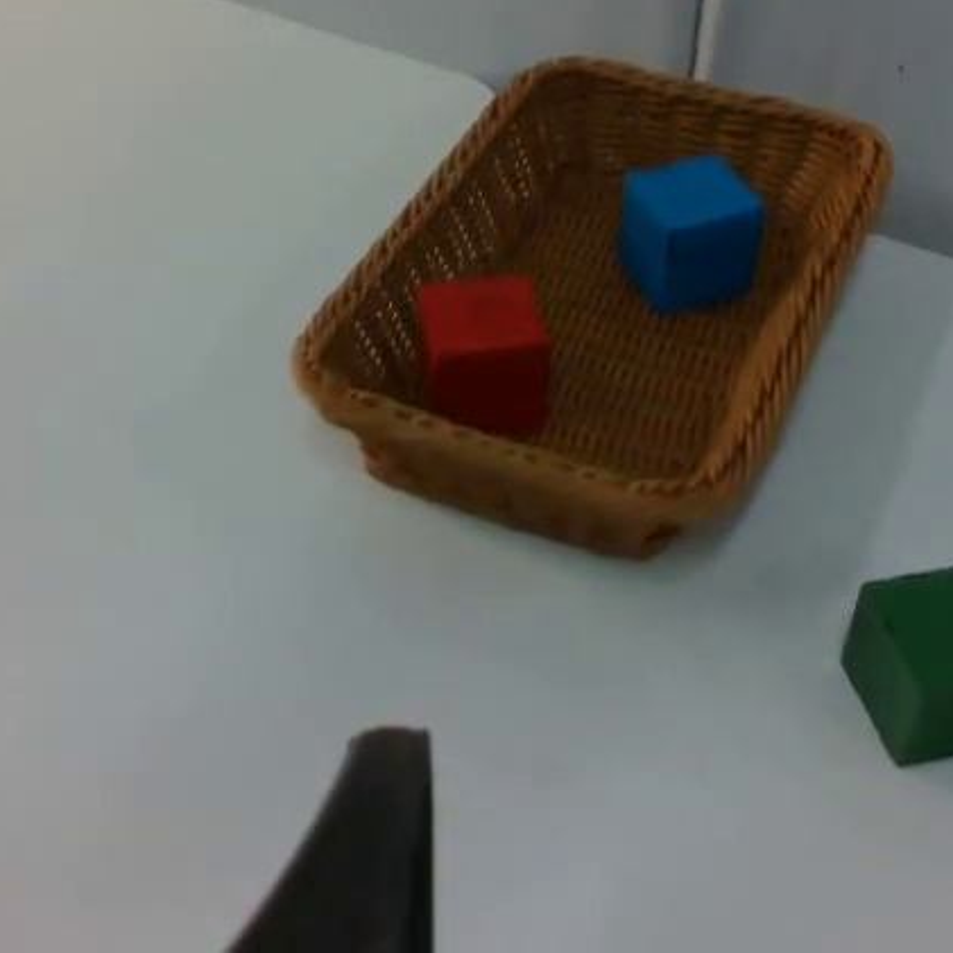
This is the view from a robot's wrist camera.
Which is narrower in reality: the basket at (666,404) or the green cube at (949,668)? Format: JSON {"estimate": "green cube"}
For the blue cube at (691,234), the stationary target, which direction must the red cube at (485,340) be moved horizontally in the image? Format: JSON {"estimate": "right"}
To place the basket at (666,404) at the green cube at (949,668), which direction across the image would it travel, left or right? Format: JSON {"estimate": "right"}
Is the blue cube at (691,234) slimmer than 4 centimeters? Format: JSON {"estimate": false}
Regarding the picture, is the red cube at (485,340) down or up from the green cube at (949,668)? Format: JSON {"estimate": "up"}
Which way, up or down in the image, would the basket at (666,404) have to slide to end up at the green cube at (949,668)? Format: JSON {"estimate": "down"}
